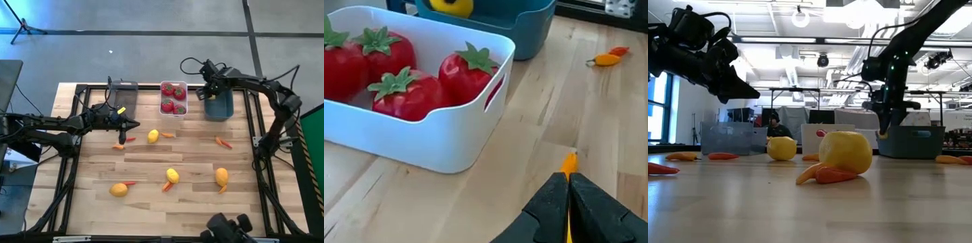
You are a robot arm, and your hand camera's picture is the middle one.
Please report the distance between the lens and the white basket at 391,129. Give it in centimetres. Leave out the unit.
26.1

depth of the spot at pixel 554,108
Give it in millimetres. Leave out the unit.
362

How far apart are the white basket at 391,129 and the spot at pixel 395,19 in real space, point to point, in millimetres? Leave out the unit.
148

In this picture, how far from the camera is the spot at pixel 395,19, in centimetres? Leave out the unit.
35.0

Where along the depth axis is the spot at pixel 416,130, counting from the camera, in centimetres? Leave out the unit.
25.0

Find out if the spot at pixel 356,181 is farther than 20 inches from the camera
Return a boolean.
False

